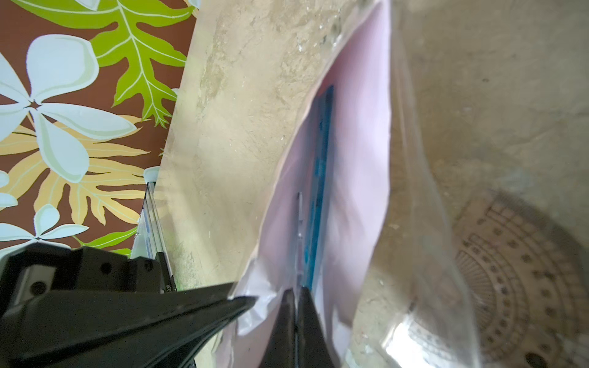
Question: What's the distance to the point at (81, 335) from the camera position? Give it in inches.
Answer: About 2.9 inches

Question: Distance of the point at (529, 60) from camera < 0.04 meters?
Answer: No

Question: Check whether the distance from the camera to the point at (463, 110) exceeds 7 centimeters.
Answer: Yes

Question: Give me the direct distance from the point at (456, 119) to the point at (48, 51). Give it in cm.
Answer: About 55.2 centimeters

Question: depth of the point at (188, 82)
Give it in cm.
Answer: About 37.8 centimeters

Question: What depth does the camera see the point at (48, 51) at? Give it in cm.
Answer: About 33.2 centimeters

